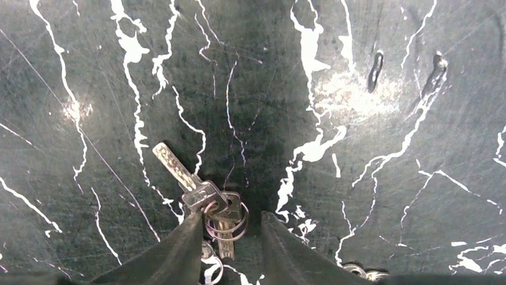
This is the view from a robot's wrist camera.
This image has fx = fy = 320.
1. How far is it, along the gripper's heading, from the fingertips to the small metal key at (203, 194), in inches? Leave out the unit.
0.2
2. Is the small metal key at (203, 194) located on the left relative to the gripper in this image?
Yes
